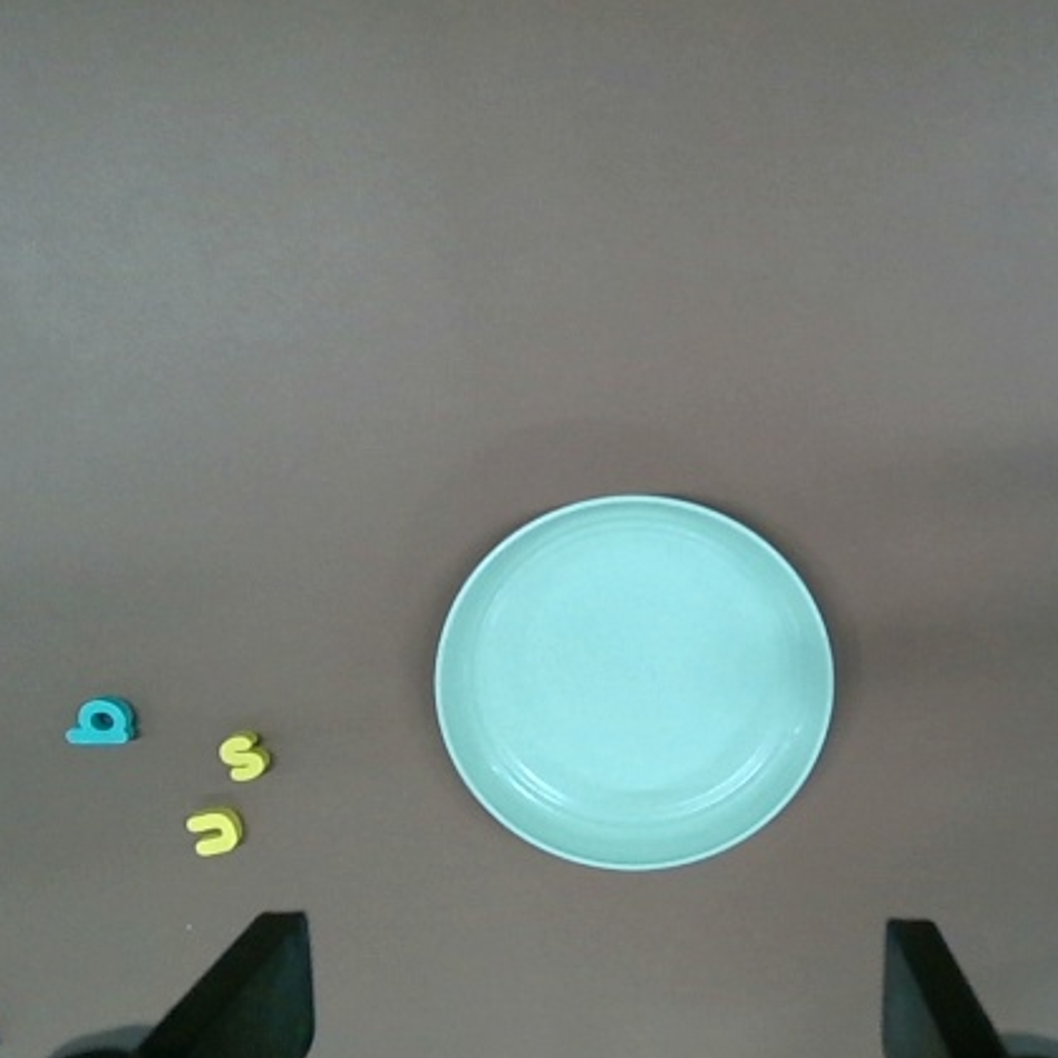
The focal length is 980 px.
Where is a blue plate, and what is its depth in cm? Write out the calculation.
Location: (633, 663)
Endpoints: (437, 682), (832, 682)
Span in pixels = 832 - 437 = 395 px
Physical span ~ 19.7 cm
Depth = focal length * physical span / span in pixels = 980 * 19.7 / 395 = 48.9 cm
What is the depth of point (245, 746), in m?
0.509
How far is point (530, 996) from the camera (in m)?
0.559
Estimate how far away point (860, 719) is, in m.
0.518
